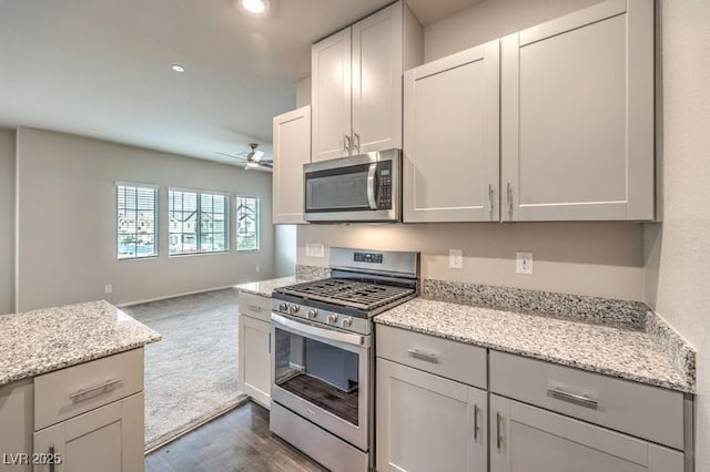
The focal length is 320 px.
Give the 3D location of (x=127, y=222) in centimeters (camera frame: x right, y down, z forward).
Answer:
(-384, -23, 532)

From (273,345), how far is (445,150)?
159cm

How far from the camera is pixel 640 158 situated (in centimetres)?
124

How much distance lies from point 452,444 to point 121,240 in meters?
5.86

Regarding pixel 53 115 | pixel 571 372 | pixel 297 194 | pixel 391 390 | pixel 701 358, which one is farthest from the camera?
pixel 53 115

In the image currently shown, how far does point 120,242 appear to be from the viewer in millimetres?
5250

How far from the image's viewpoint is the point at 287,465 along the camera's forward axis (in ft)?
6.06

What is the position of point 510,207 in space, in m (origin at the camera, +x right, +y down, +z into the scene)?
(0.75, -0.14, 1.52)

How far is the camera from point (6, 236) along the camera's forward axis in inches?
171

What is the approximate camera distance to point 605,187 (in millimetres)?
1312

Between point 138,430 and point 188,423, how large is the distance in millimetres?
1023

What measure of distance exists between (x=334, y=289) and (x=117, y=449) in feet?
4.10

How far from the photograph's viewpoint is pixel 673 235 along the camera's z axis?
1.14 metres

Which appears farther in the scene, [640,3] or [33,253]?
[33,253]

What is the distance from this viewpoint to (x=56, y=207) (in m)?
4.55

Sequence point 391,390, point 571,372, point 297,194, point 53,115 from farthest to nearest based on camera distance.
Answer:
1. point 53,115
2. point 297,194
3. point 391,390
4. point 571,372

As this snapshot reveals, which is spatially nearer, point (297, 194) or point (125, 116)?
point (297, 194)

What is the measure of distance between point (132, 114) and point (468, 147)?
4037 millimetres

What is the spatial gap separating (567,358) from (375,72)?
5.85 ft

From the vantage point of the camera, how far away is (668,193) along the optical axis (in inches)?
46.3

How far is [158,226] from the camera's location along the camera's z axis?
5707 mm

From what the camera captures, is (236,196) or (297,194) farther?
(236,196)

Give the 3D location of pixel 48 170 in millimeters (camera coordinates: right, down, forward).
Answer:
(-4343, -935, 4473)
